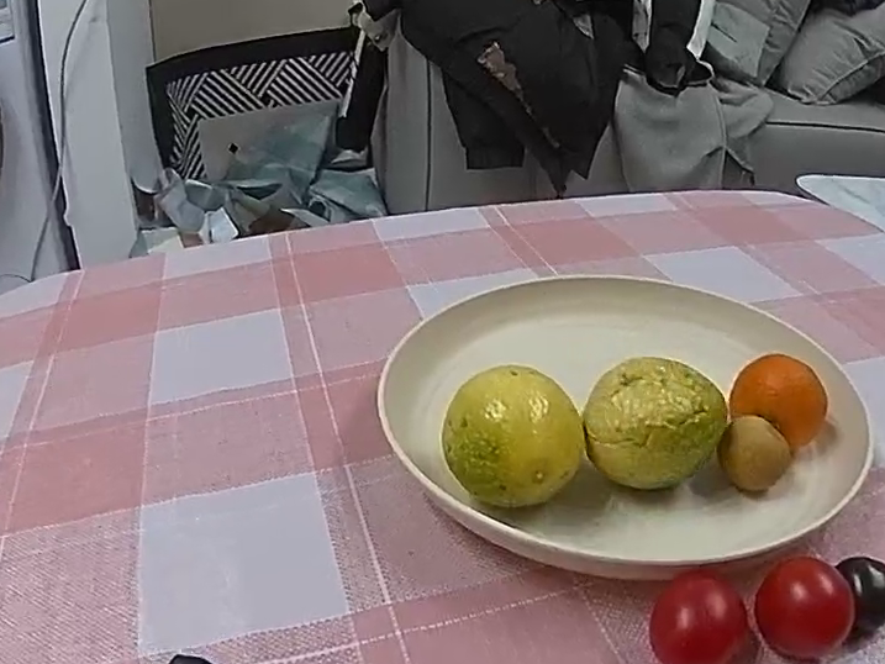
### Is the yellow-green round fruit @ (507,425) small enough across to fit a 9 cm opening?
Yes

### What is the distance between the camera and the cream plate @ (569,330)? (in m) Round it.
About 0.36 m

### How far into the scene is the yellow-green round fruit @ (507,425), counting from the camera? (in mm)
About 244 mm

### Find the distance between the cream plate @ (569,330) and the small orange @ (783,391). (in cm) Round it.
About 12 cm

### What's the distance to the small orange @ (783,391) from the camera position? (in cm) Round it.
About 28 cm

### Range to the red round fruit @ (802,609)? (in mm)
About 212 mm

